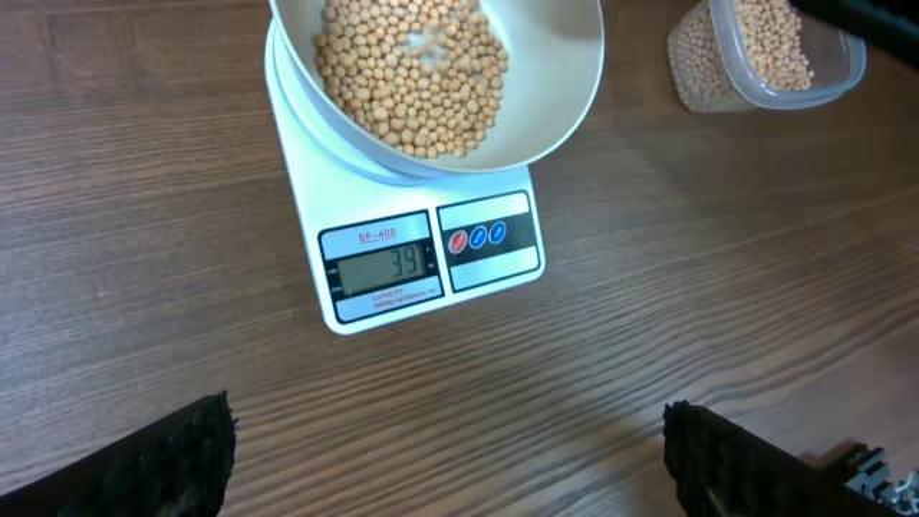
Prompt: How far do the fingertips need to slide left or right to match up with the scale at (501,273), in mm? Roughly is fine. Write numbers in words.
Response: right by twenty-seven millimetres

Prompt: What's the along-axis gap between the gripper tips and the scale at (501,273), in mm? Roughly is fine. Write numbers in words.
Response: two hundred three millimetres

